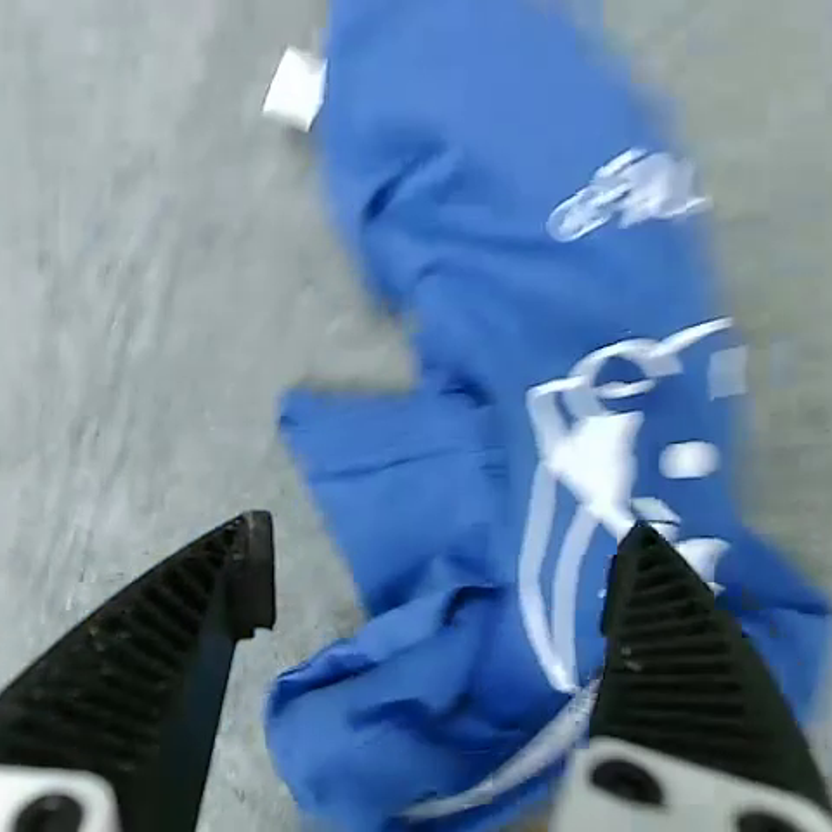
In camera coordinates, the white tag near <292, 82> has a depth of 26 cm.
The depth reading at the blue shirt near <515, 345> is 24 cm.
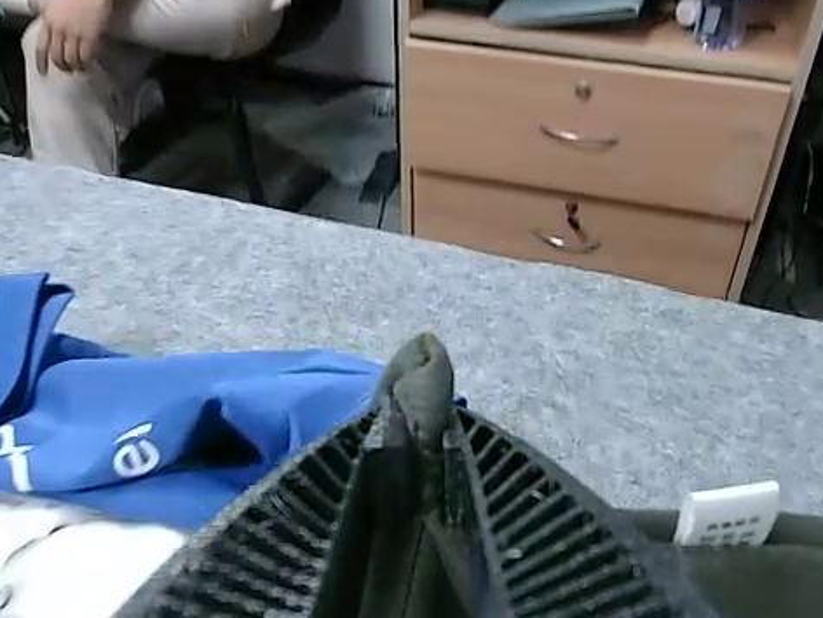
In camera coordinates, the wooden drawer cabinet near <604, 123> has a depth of 104 cm.
